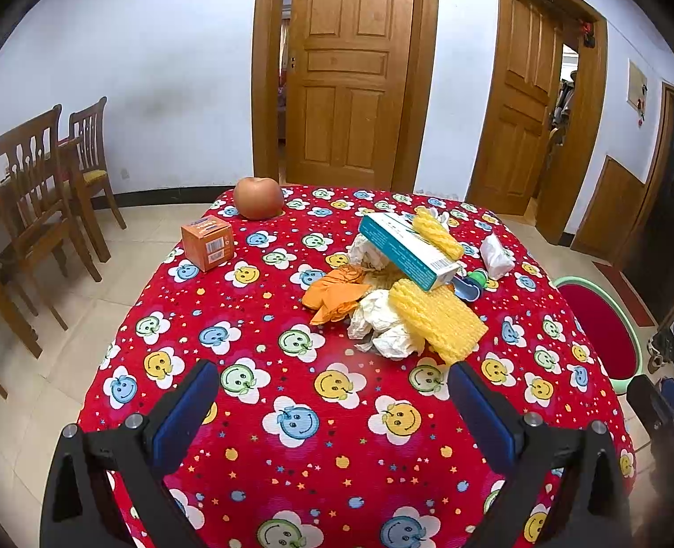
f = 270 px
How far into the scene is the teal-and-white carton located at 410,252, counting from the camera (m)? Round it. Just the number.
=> 0.22
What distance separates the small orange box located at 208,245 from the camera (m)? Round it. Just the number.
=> 0.27
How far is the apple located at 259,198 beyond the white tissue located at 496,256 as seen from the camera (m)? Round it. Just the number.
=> 0.06
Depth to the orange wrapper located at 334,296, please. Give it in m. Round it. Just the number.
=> 0.23
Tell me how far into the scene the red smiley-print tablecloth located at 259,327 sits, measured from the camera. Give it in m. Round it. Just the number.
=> 0.23
